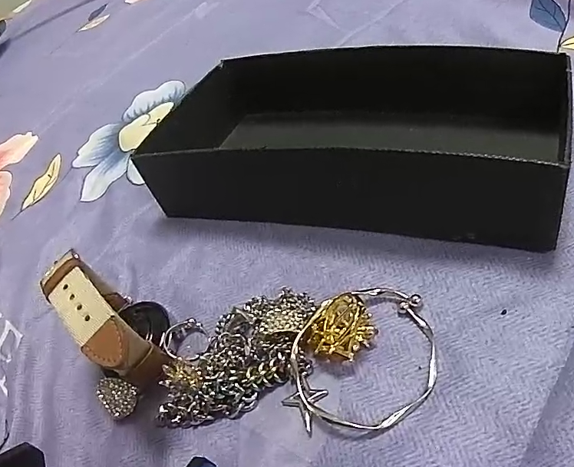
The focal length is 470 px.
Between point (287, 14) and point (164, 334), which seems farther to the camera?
point (287, 14)

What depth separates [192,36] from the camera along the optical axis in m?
0.438

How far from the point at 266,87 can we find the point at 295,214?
104mm

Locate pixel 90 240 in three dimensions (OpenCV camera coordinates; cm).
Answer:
(-11.6, 0.0, 26.0)

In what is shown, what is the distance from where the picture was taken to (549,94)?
0.644 feet

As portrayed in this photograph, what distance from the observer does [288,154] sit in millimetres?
181

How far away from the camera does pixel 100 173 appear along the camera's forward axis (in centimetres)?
31.2

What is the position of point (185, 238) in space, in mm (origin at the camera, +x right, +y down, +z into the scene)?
(-51, 1, 232)

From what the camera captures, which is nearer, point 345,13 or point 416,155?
point 416,155

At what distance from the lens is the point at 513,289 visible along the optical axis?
15.2 centimetres

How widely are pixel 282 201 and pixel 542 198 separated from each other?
0.106 metres

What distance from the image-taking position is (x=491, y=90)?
8.35 inches

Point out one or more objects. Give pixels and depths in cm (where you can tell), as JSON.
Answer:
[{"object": "gold brooch", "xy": [342, 327], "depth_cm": 16.2}, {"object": "silver chain", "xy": [227, 377]}, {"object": "thin silver bangle", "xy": [411, 400]}, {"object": "small rhinestone heart pendant", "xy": [117, 398], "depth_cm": 17.1}]

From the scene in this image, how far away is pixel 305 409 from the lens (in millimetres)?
147

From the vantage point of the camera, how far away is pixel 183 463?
0.495 feet

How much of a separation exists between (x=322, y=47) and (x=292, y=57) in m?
0.103

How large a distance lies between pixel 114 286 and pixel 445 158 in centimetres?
16.5

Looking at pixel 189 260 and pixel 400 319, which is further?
pixel 189 260
